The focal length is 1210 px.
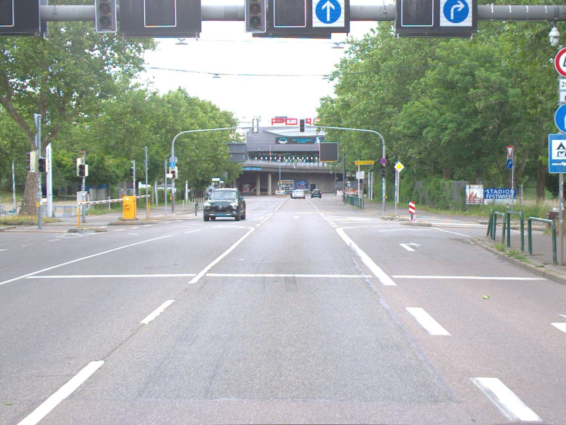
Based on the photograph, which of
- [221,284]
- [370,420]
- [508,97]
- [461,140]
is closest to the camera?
[370,420]

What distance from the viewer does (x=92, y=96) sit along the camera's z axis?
62554 millimetres

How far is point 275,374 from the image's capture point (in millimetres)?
9976

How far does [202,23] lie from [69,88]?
32340 millimetres

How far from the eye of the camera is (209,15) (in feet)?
87.7

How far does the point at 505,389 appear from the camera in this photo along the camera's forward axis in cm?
934

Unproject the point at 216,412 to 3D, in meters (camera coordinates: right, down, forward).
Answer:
(-0.46, 1.36, 8.32)

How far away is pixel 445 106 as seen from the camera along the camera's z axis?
79.6m

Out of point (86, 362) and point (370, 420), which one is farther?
point (86, 362)

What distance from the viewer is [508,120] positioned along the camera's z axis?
239 ft

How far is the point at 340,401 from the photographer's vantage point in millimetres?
8763

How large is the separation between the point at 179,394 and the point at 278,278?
11825 millimetres

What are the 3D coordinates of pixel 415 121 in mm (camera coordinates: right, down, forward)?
(8450, -5749, 77176)

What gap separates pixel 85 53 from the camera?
191ft

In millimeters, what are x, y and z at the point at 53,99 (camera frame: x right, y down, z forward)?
(-11498, -5603, 60802)

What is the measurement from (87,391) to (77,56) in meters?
48.7

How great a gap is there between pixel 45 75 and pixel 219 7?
3239cm

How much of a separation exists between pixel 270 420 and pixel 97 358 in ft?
10.8

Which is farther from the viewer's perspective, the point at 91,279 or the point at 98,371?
the point at 91,279

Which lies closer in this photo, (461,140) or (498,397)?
(498,397)

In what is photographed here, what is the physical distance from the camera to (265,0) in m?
26.6

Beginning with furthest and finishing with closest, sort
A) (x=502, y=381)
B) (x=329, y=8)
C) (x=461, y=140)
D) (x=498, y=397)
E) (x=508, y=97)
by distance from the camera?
(x=461, y=140) > (x=508, y=97) > (x=329, y=8) > (x=502, y=381) > (x=498, y=397)

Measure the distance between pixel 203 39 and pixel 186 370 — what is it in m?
18.3
